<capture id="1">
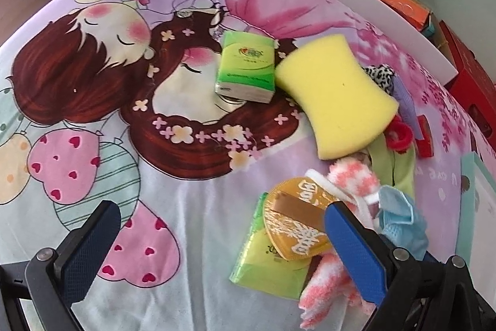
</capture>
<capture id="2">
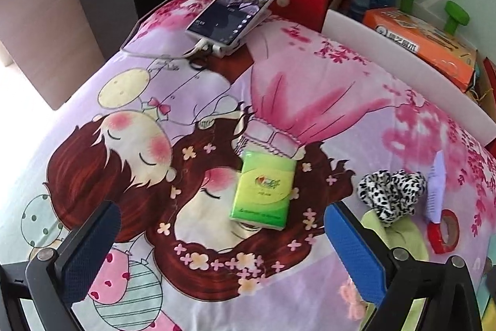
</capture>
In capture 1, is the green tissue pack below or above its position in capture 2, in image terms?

above

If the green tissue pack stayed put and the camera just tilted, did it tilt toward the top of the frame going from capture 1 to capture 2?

yes

